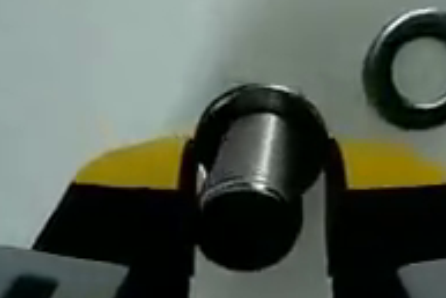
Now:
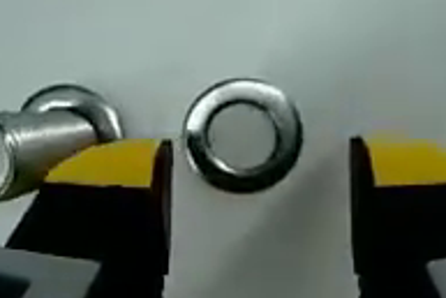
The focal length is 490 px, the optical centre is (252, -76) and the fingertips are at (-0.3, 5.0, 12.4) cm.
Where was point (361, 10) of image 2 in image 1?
out of view
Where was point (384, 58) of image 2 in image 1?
out of view
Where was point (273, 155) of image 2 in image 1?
out of view
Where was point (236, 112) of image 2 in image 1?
[412, 46]
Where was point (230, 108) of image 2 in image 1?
[405, 44]
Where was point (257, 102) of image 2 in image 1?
[430, 30]
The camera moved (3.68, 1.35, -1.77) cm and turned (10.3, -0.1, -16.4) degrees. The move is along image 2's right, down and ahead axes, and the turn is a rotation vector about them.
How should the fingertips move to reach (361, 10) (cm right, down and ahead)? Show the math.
Same point in image 1: out of view, so can't triangulate
Depth ≈ 15.5 cm
Right of the camera = (x − centre x) × depth / focal length = (361 − 252) × 15.5 / 490 = 3.4 cm
Down from the camera = (y − centre y) × depth / focal length = (10 − (-76)) × 15.5 / 490 = 2.7 cm
From the fingertips = (right, down, depth) − fingertips = (3.4, 2.7, 15.5) − (-0.3, 5.0, 12.4) = (3.7, -2.3, 3.1) cm
Between the fingers? no
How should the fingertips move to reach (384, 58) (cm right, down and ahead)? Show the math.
Same point in image 1: out of view, so can't triangulate
Depth ≈ 15.0 cm
Right of the camera ≈ 4.3 cm
Down from the camera ≈ 4.3 cm
From the fingertips = (right, down, depth) − fingertips = (4.3, 4.3, 15.0) − (-0.3, 5.0, 12.4) = (4.6, -0.7, 2.6) cm
Between the fingers? no
